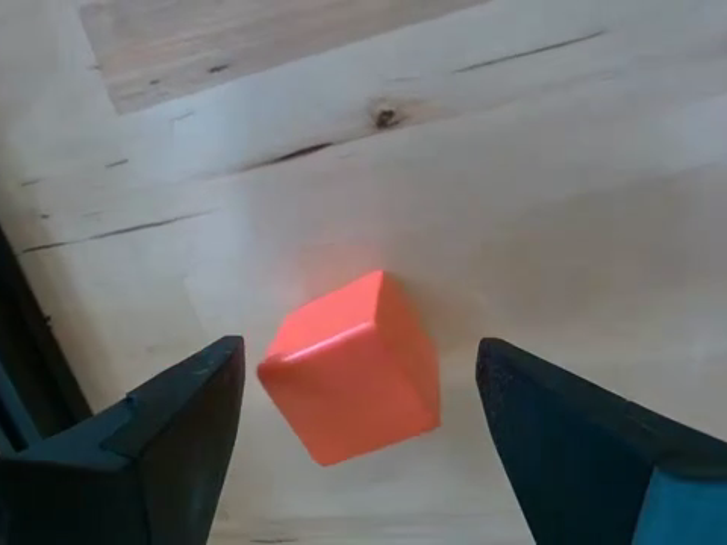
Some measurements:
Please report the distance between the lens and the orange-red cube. about 0.101 meters
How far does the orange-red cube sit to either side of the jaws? left by 0.004 meters
